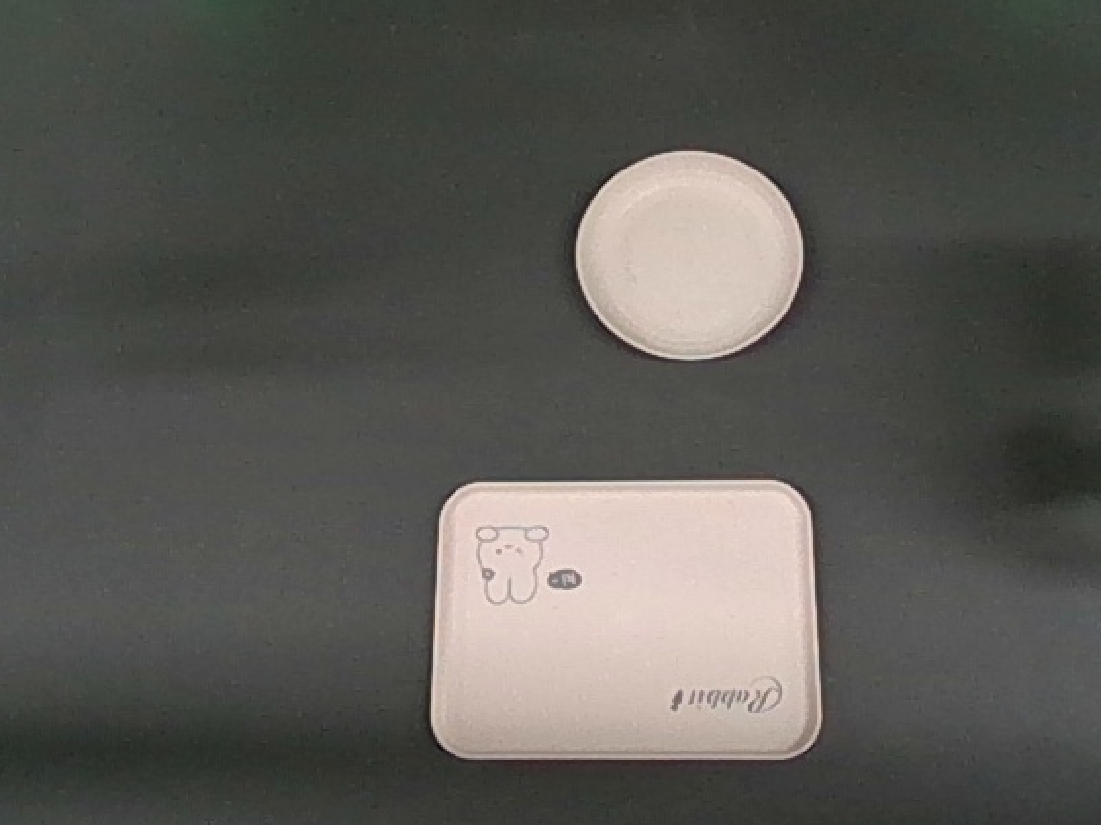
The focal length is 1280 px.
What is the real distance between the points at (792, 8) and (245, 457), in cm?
65.1
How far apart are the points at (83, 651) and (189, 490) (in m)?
0.150
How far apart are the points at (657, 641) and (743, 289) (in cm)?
31.1
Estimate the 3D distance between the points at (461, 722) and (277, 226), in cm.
47.1
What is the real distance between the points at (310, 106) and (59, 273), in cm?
27.3
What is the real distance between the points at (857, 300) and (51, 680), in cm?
73.7
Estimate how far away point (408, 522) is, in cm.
106.4
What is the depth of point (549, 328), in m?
1.117
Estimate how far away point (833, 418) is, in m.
1.077
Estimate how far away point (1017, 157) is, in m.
1.151
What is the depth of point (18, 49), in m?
1.240
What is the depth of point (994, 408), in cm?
107.2
